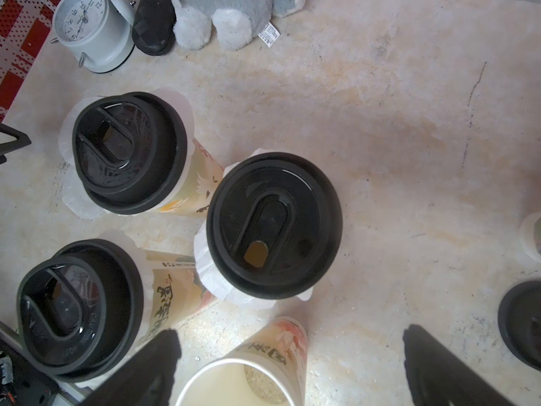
### How far ahead, along the approach direction, is the black lid at (275,219) from the gripper fingers? A rough figure will do.
7 cm

### How far must the end effector travel sideways and vertically to aim directly at the black lid at (275,219)? A rough figure will do.
left: 1 cm, up: 2 cm

